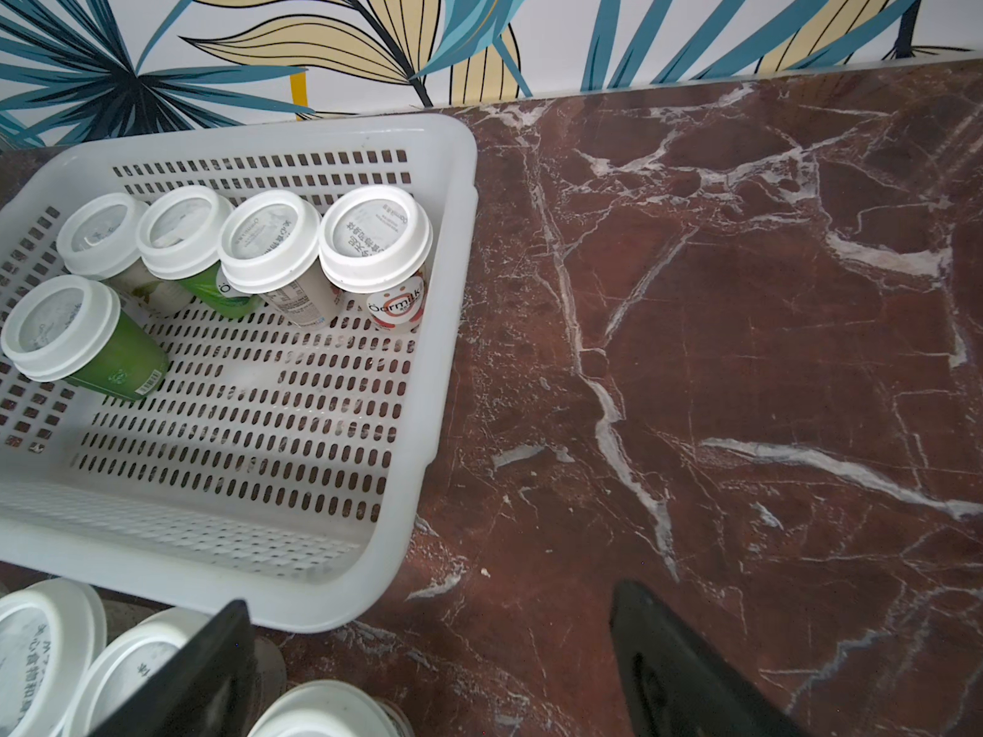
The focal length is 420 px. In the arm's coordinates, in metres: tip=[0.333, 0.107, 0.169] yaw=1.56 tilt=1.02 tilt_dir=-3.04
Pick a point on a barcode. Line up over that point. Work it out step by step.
Barcode: at (148, 384)
Spot straight below the gripper: (487, 624)
Error right in the image ≈ -0.255 m
Error up in the image ≈ 0.149 m
Image right, in the arm's axes = (cos(yaw), sin(yaw)) = (cos(1.56), sin(1.56)) = (0.011, 1.000)
Image up, in the arm's axes = (-sin(yaw), cos(yaw)) = (-1.000, 0.011)
Move = error right × image right + error up × image up = -0.255 × (0.011, 1.000) + 0.149 × (-1.000, 0.011) = (-0.152, -0.253) m
Goal = tip + move = (0.333, 0.107) + (-0.152, -0.253) = (0.181, -0.146) m
Length of the move = √((-0.152)² + (-0.253)²) = 0.295 m
Lined up to begin with (within 0.02 m)? 0.295 ≥ 0.02, so no
